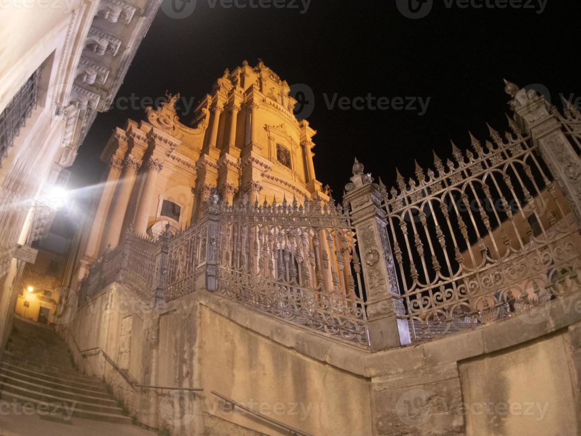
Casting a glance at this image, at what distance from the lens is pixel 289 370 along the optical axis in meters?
5.00

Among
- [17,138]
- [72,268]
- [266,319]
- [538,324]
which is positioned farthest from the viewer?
[72,268]

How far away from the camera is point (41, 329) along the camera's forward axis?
13906mm

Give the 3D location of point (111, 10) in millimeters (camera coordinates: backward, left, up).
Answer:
(-8141, 4214, 4891)

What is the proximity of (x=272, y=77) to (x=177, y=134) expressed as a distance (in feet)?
49.5

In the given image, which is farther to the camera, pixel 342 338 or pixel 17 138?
pixel 17 138

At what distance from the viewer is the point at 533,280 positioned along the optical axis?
384 cm

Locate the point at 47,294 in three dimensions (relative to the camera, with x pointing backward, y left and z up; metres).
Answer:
(-29.42, 20.69, -6.50)

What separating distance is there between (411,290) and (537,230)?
60.6 feet

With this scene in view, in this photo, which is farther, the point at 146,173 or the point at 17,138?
the point at 146,173

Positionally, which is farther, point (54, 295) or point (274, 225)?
point (54, 295)

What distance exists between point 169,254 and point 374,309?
5.79m

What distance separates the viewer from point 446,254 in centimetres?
460

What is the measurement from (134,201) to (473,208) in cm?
2002

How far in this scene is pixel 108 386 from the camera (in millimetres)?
8461

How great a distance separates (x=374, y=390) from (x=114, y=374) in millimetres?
6920

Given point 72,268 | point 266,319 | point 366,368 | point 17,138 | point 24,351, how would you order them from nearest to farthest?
point 366,368, point 266,319, point 17,138, point 24,351, point 72,268

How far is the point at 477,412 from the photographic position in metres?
3.67

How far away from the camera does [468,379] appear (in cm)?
382

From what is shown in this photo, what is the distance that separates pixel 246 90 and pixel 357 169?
94.7 ft

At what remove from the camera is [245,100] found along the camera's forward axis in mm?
31328

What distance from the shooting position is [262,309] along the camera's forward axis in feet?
19.8

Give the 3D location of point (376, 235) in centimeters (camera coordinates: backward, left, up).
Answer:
(-523, -130, -26)
